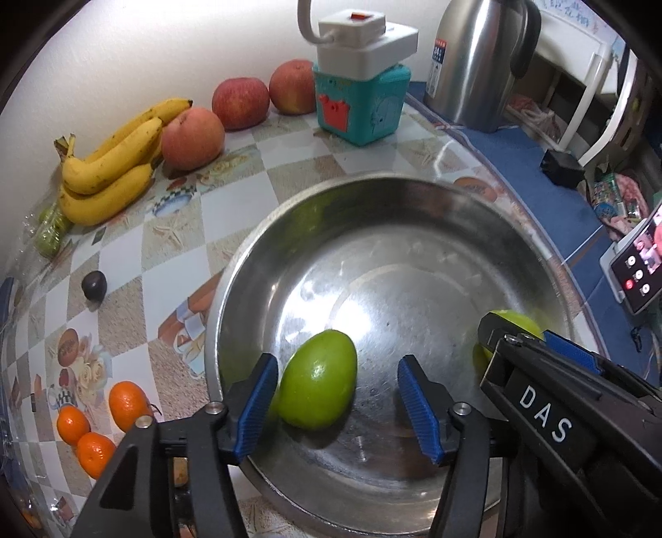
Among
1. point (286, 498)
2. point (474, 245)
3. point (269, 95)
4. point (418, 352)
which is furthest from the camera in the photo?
point (269, 95)

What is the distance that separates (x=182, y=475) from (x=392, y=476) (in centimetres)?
12.9

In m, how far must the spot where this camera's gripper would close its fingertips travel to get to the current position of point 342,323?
0.03

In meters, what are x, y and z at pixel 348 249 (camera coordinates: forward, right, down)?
(0.178, 0.009, -0.030)

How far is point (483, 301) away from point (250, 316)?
16.0 cm

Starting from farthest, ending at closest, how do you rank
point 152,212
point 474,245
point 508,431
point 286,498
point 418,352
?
1. point 152,212
2. point 474,245
3. point 418,352
4. point 286,498
5. point 508,431

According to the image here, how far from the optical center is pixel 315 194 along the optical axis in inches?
6.28

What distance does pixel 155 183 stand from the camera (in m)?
0.23

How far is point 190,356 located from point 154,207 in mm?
164

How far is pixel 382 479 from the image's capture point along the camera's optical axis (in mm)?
119

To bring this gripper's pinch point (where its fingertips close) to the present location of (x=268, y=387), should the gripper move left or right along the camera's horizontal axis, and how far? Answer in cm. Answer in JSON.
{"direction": "left", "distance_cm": 2.7}

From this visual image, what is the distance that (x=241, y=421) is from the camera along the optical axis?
68 mm

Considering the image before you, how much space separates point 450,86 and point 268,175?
0.28m

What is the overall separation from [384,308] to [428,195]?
92mm

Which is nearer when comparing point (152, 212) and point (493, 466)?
point (493, 466)

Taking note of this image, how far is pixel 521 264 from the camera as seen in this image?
0.15 m

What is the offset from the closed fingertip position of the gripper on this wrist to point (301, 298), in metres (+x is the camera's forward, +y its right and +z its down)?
(0.034, -0.022, -0.030)

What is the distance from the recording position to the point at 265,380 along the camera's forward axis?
94 millimetres

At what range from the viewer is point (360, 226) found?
180mm

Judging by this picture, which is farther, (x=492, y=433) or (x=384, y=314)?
(x=384, y=314)

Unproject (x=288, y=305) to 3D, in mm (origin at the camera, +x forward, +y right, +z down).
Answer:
(161, -30, 9)

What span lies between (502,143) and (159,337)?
45.6 centimetres

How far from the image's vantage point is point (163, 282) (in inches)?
6.68

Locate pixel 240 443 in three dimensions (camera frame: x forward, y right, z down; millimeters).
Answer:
(61, -28, 44)

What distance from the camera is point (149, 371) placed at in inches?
5.65

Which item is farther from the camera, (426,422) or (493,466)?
(493,466)

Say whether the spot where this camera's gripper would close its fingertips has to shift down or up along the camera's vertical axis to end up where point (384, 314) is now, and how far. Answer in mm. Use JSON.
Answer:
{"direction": "up", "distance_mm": 20}
